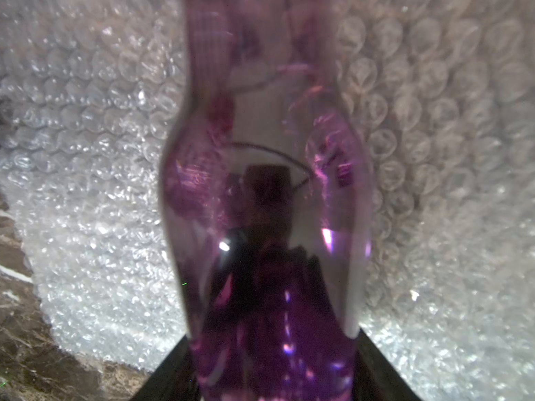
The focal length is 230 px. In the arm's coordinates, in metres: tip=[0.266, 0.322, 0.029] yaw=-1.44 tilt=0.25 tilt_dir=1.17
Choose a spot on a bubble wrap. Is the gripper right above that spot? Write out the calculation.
Bubble wrap: at (473, 80)
Where the gripper would land: (283, 302)
Gap right in the picture ≈ 0.056 m
Gap up in the picture ≈ 0.089 m
Picture right, in the arm's axes = (cos(yaw), sin(yaw)) = (cos(-1.44), sin(-1.44)) = (0.130, -0.991)
Picture up, in the arm's axes = (-sin(yaw), cos(yaw)) = (0.991, 0.130)
Move = gap right × picture right + gap up × picture up = 0.056 × (0.130, -0.991) + 0.089 × (0.991, 0.130) = (0.095, -0.044) m
New position = tip + move = (0.266, 0.322) + (0.095, -0.044) = (0.361, 0.278) m
Length of the move = √(0.095² + (-0.044)²) = 0.105 m
Lined up (within 0.02 m)? 0.105 ≥ 0.02, so no
